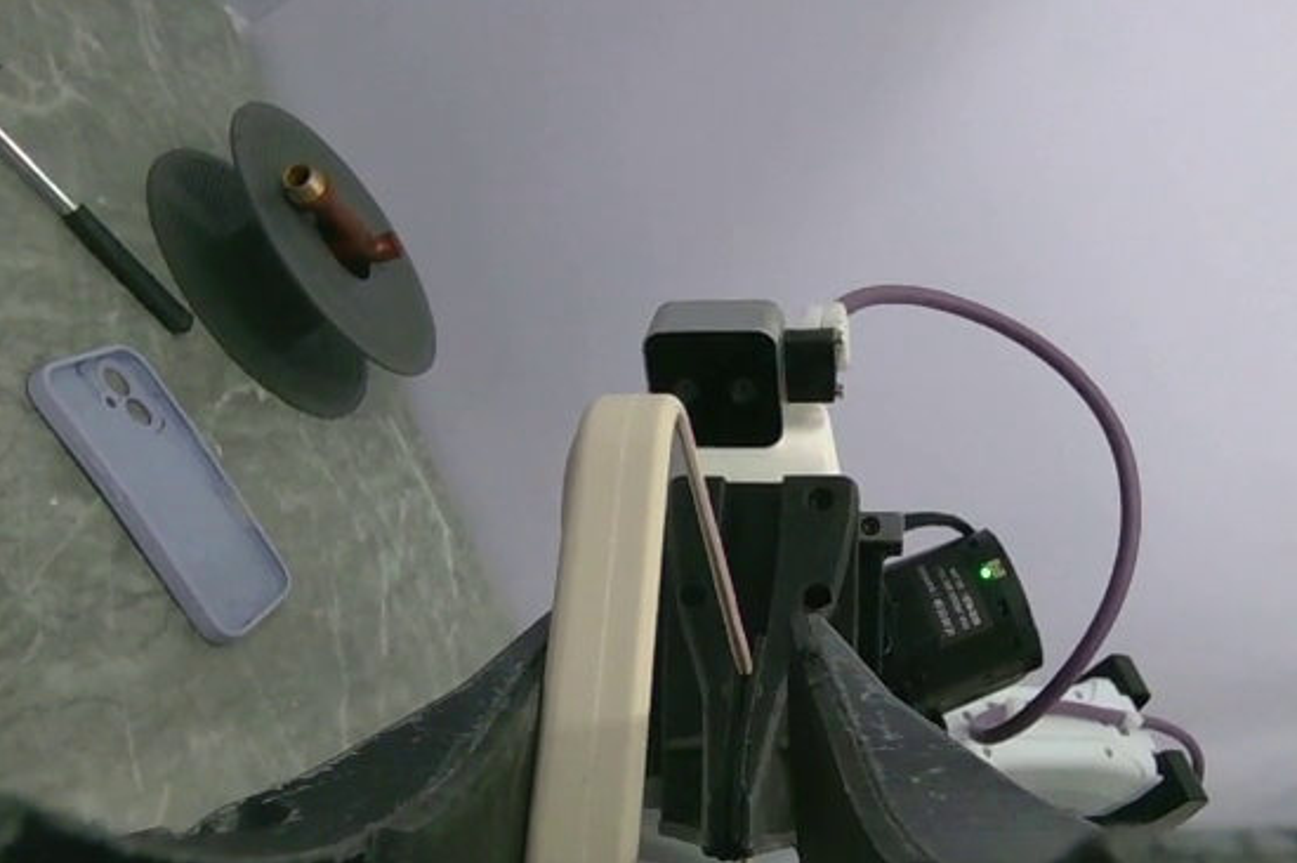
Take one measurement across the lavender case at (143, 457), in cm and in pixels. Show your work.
True span ≈ 15.4 cm
Opposite edges: (71, 357), (261, 618)
Apparent span = sqrt((261 - 71)^2 + (618 - 357)^2) = 323 px
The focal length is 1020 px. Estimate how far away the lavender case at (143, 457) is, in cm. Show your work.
Depth = focal length * true span / apparent span = 1020 * 15.4 / 323 = 48.6 cm
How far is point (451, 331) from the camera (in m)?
0.869
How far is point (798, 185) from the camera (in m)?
0.826
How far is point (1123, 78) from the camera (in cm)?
79.7
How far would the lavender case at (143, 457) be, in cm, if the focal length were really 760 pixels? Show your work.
Depth = focal length * true span / apparent span = 760 * 15.4 / 323 = 36.2 cm
